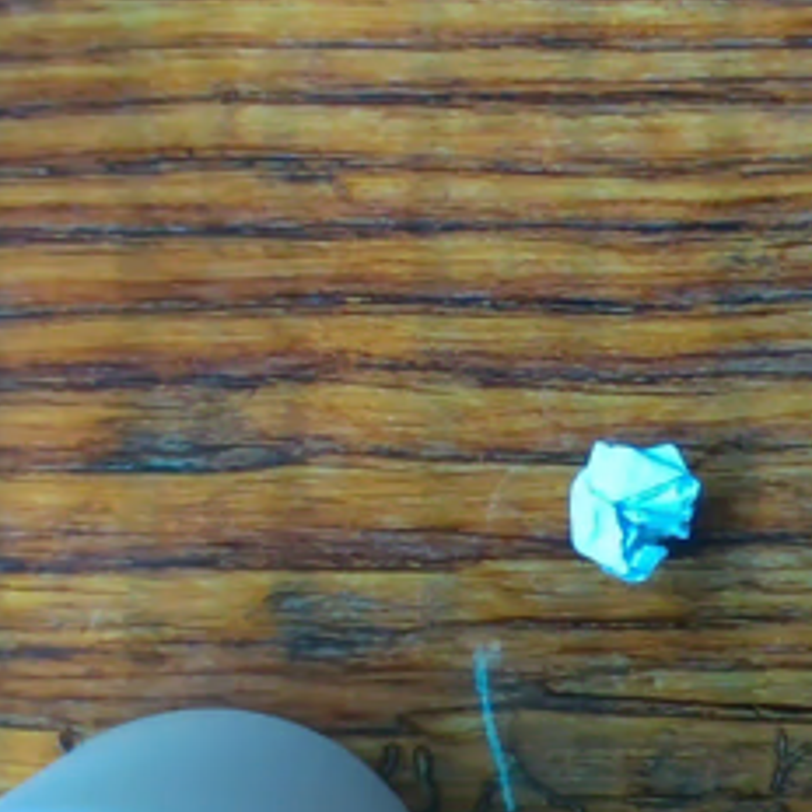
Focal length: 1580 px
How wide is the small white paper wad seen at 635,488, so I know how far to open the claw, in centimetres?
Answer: 3.2 centimetres
